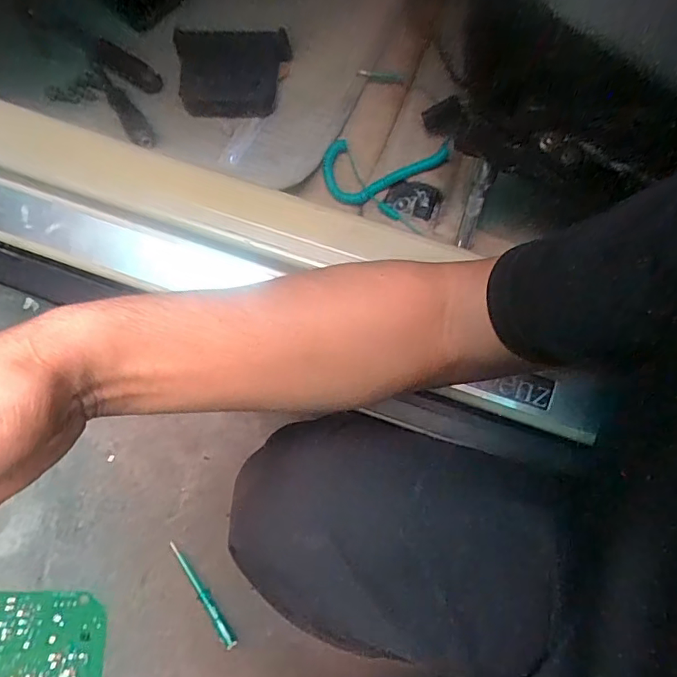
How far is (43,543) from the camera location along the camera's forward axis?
0.680 metres

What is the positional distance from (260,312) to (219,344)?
0.029 meters

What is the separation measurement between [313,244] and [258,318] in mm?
156

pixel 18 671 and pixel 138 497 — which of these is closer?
pixel 18 671

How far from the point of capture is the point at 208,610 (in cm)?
65.7

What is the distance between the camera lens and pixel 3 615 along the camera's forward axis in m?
0.201

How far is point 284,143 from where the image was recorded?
1.863 ft

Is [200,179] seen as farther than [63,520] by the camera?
No

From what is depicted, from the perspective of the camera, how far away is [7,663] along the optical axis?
0.194m

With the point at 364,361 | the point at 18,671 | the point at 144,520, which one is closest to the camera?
the point at 18,671

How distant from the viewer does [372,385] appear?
1.005ft

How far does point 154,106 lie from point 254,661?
0.675 m

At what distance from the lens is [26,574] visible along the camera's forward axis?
66.9 centimetres

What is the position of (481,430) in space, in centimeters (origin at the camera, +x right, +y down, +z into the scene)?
(12.5, 8.0, 44.9)

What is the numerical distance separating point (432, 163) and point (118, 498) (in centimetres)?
59.0

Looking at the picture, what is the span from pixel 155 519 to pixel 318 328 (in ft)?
1.739

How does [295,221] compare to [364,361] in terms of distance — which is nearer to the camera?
[364,361]

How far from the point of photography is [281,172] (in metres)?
0.541

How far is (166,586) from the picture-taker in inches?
26.62

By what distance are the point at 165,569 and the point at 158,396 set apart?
0.530m

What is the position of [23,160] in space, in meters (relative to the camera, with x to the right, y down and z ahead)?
(-0.262, -0.148, 0.428)

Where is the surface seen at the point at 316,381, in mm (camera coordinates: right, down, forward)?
(-12, 24, 291)

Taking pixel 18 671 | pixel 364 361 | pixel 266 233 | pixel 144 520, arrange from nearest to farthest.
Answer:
pixel 18 671 → pixel 364 361 → pixel 266 233 → pixel 144 520
